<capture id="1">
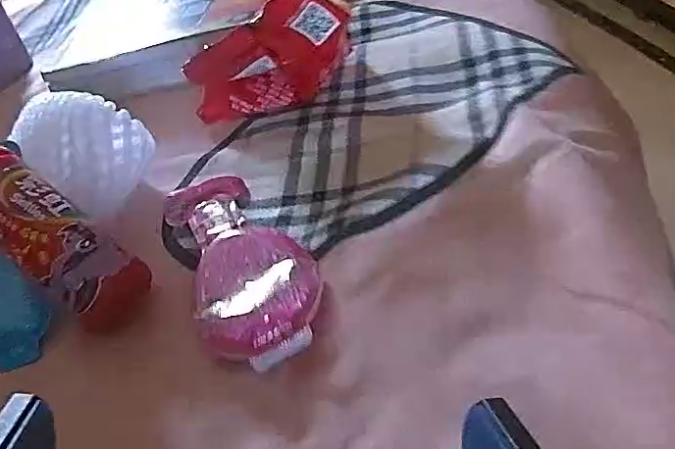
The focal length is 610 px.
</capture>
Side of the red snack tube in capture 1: left.
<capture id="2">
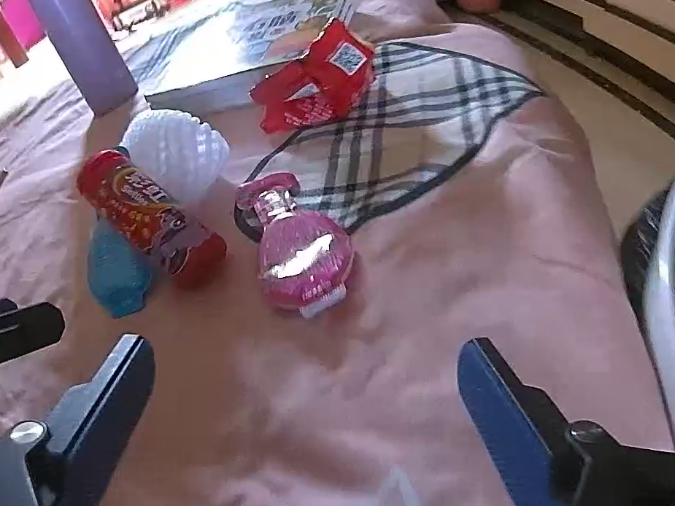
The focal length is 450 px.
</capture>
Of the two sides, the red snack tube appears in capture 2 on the left.
